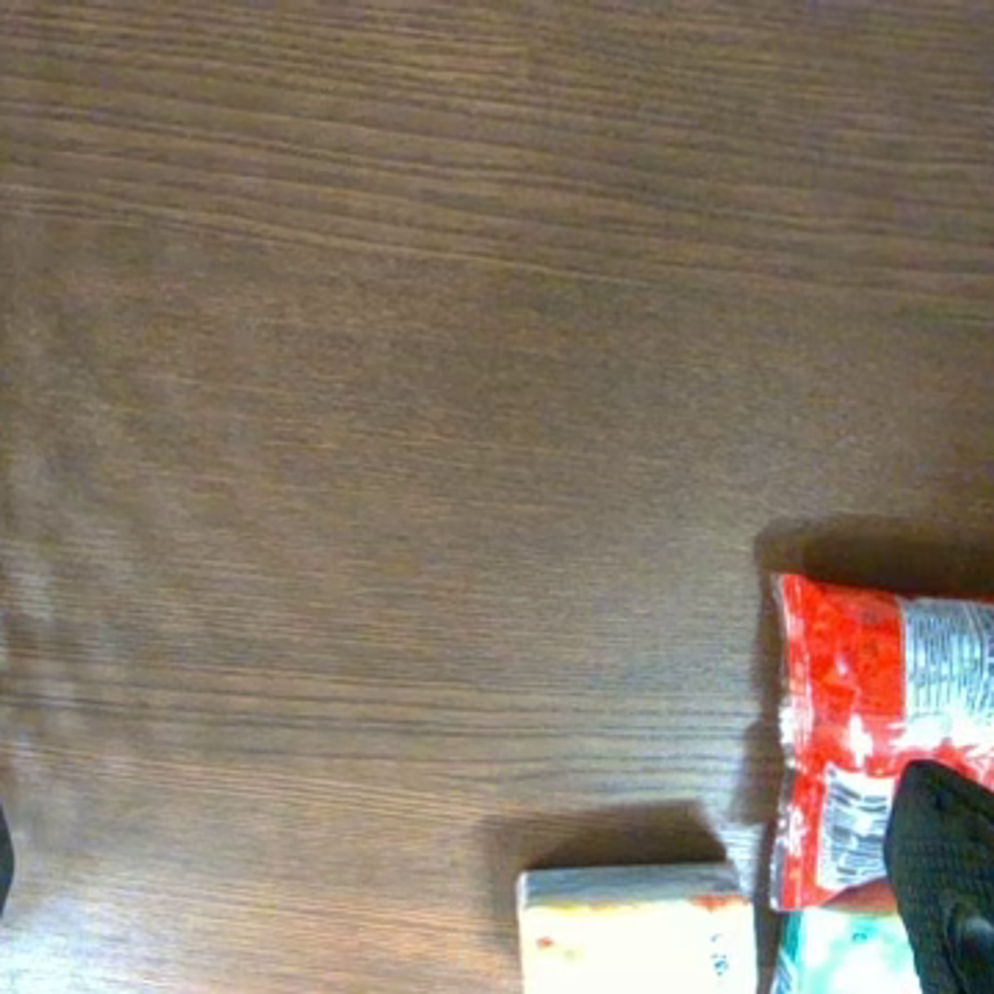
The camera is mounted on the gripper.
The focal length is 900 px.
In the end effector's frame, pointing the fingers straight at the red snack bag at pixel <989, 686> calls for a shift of 15.4 cm right and 8.9 cm down.
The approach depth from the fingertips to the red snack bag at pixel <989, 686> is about 13.6 cm.
